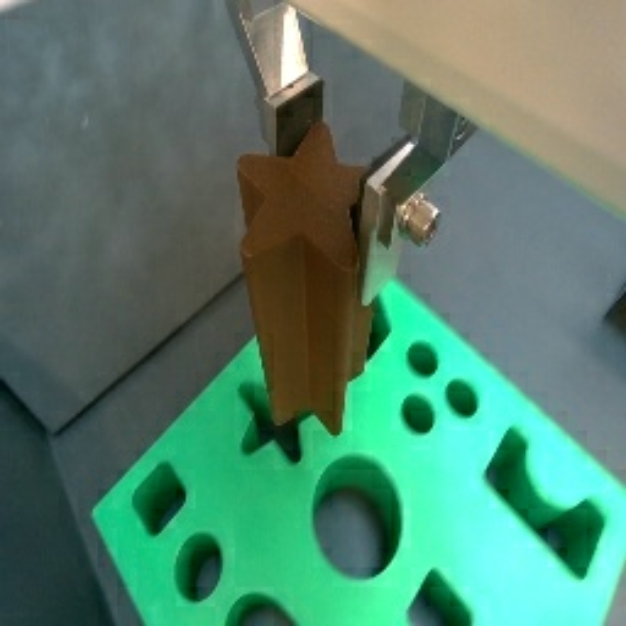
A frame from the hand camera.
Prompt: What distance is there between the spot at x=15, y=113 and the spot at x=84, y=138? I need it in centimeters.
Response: 4.2

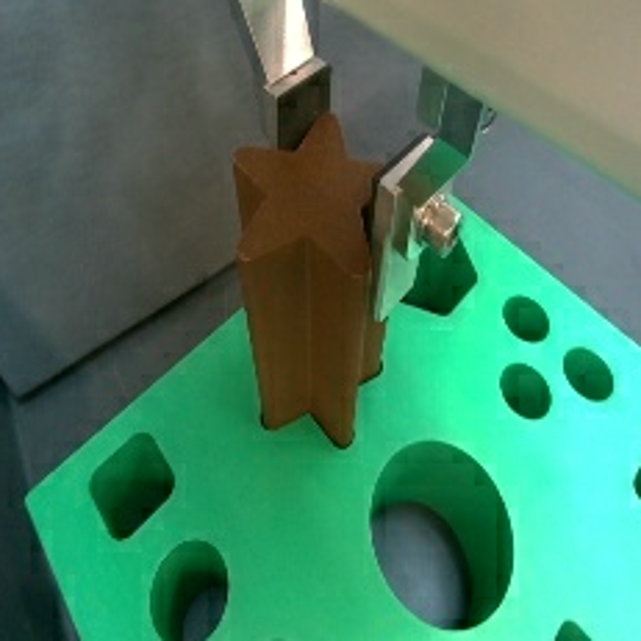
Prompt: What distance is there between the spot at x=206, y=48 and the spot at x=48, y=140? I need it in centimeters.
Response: 10.0

